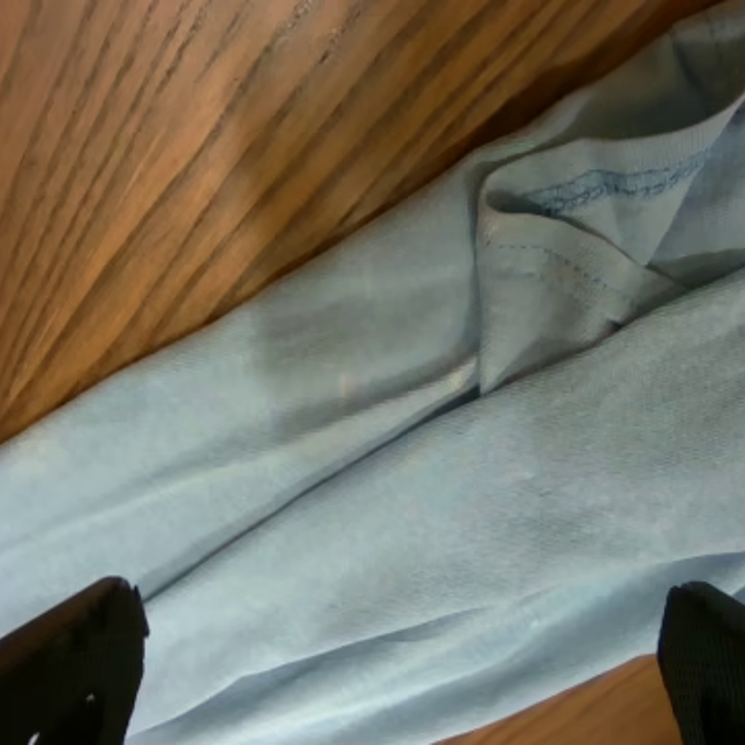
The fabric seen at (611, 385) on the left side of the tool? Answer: No.
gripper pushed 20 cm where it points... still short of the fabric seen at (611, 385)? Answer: No.
